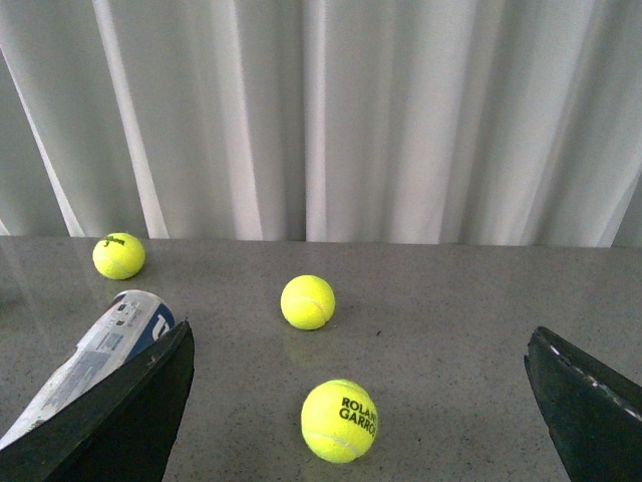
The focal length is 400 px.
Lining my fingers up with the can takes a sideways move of 195 mm to the left.
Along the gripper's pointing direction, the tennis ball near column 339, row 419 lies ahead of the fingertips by 137 mm.
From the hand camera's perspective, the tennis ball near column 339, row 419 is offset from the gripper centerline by 219 mm down.
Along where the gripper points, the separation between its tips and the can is 234 mm.
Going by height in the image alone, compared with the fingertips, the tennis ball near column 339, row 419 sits lower.
